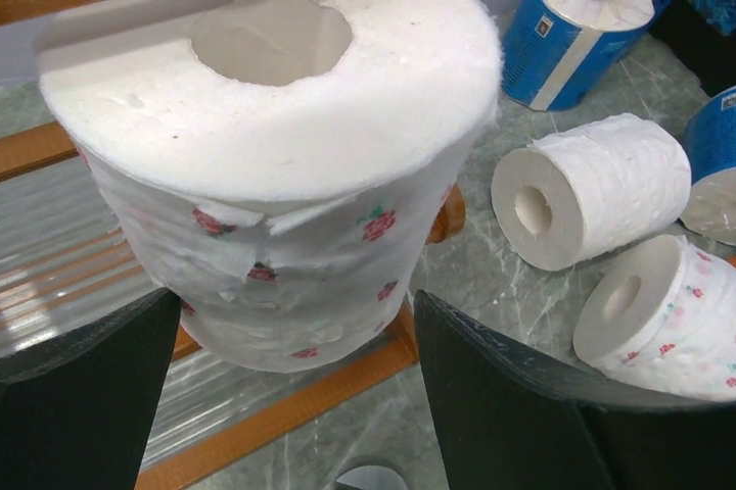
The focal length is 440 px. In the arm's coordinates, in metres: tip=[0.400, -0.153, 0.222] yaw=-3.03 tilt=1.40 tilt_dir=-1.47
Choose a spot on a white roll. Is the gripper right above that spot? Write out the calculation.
White roll: at (589, 188)
Spot straight below the gripper: (294, 299)
Error right in the picture ≈ 0.211 m
Error up in the picture ≈ 0.135 m
Picture right, in the arm's axes = (cos(yaw), sin(yaw)) = (cos(-3.03), sin(-3.03)) = (-0.994, -0.111)
Picture up, in the arm's axes = (-sin(yaw), cos(yaw)) = (0.111, -0.994)
Move = error right × picture right + error up × picture up = 0.211 × (-0.994, -0.111) + 0.135 × (0.111, -0.994) = (-0.195, -0.158) m
Goal = tip + move = (0.400, -0.153) + (-0.195, -0.158) = (0.205, -0.311) m
Length of the move = √((-0.195)² + (-0.158)²) = 0.251 m
Lined up (within 0.02 m)? 0.251 ≥ 0.02, so no
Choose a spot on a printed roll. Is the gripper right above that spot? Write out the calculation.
Printed roll: at (716, 135)
Spot straight below the gripper: (294, 299)
Error right in the picture ≈ 0.368 m
Error up in the picture ≈ 0.219 m
Picture right, in the arm's axes = (cos(yaw), sin(yaw)) = (cos(-3.03), sin(-3.03)) = (-0.994, -0.111)
Picture up, in the arm's axes = (-sin(yaw), cos(yaw)) = (0.111, -0.994)
Move = error right × picture right + error up × picture up = 0.368 × (-0.994, -0.111) + 0.219 × (0.111, -0.994) = (-0.341, -0.259) m
Goal = tip + move = (0.400, -0.153) + (-0.341, -0.259) = (0.059, -0.412) m
Length of the move = √((-0.341)² + (-0.259)²) = 0.428 m
Lined up (within 0.02 m)? 0.428 ≥ 0.02, so no
